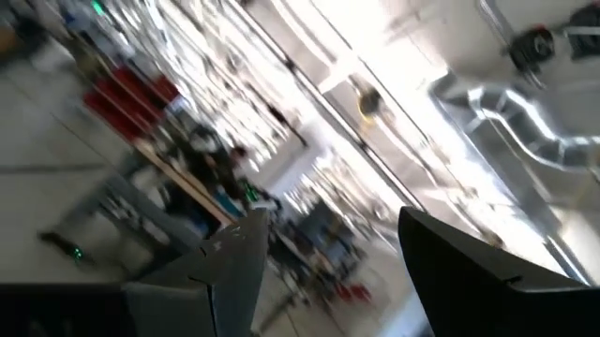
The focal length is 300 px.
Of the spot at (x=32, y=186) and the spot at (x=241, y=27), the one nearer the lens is the spot at (x=32, y=186).
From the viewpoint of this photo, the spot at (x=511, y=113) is 217 cm away.
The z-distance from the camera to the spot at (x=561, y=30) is 176 cm.
